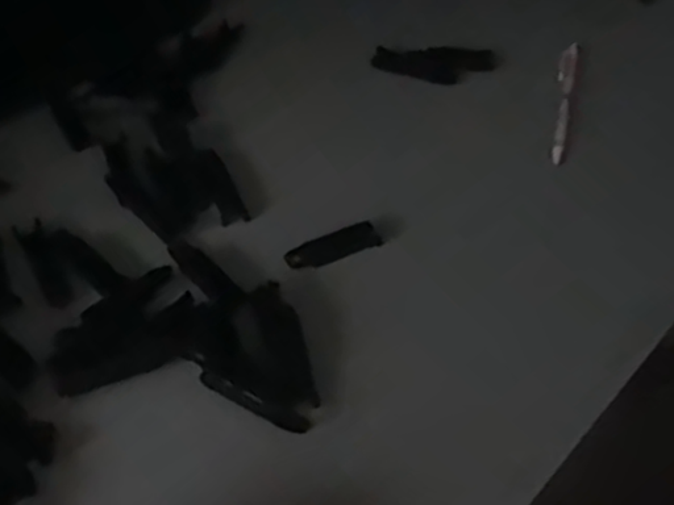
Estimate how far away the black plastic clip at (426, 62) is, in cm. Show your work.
Edge pixels: (371, 64), (496, 66)
Real size parallel to the image plane ~ 9.7 cm
Size in pixels = sqrt((496 - 371)**2 + (66 - 64)**2) = 125 px
Focal length ~ 910 px
Distance from the camera = focal length * real size / size in pixels = 910 * 9.7 / 125 = 70.6 cm
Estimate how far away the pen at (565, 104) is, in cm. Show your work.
Edge pixels: (572, 42), (554, 165)
Real size parallel to the image plane ~ 9.3 cm
Size in pixels = sqrt((572 - 554)**2 + (165 - 42)**2) = 124 px
Distance from the camera = focal length * real size / size in pixels = 910 * 9.3 / 124 = 68.2 cm
